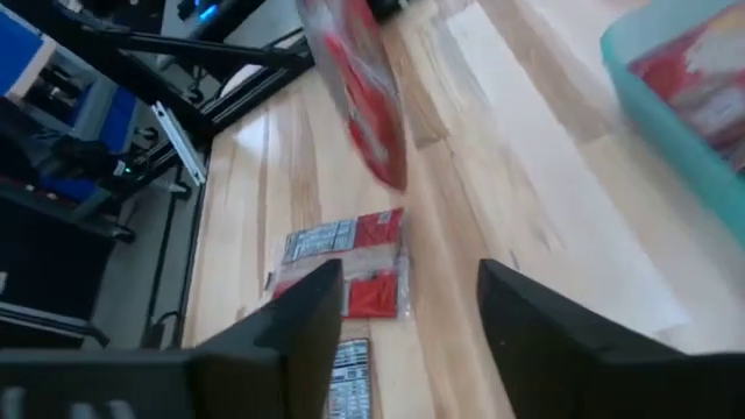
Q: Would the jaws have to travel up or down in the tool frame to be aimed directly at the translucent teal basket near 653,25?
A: up
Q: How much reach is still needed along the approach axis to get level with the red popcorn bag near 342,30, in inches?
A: 3.9 inches
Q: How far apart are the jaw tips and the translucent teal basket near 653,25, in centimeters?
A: 29.6 centimeters
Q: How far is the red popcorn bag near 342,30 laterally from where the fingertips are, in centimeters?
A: 2.7 centimeters to the left
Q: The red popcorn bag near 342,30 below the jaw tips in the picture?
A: no
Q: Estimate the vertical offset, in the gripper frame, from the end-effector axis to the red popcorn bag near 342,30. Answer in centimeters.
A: 7.3 centimeters up
